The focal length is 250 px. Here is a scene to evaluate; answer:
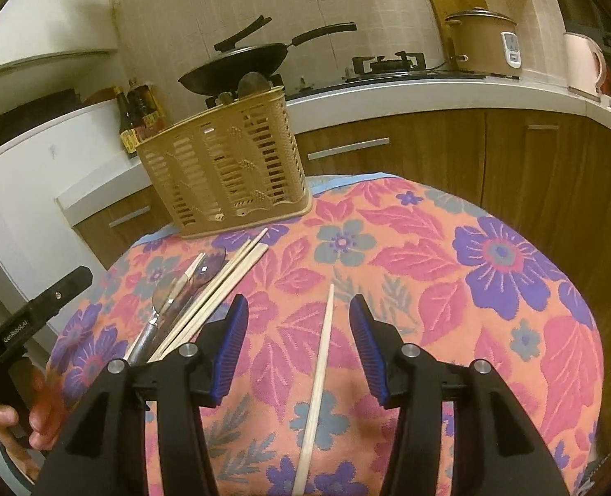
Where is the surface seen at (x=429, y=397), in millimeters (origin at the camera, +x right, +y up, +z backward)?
(35, -42, -56)

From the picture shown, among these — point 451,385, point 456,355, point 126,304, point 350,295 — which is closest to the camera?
point 451,385

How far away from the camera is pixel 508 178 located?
0.437 meters

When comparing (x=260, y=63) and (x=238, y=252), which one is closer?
(x=238, y=252)

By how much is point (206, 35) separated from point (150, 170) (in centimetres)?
82.7

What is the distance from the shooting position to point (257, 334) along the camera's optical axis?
182mm

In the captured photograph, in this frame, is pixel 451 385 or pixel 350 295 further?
pixel 350 295

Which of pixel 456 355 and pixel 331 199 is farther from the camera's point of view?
pixel 331 199

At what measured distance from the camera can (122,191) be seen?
0.412 metres

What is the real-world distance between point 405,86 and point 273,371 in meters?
0.422

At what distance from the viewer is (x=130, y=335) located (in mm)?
205

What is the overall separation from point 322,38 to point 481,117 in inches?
26.43

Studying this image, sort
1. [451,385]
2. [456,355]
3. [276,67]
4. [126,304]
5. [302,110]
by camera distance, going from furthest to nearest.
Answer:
[276,67] > [302,110] > [126,304] > [456,355] > [451,385]

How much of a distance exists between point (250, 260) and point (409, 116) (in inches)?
13.92

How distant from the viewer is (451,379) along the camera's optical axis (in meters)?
0.066

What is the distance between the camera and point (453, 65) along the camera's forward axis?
0.649 metres

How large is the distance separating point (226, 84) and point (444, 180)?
0.556 metres

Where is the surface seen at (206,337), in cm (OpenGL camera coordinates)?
(-3.8, -3.5, -8.8)

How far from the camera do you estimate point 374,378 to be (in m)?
0.076

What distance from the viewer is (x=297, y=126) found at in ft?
1.201

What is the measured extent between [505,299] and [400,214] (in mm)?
139

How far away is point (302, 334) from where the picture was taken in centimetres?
17.4

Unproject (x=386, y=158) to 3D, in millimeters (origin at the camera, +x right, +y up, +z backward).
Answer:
(146, 160, -419)
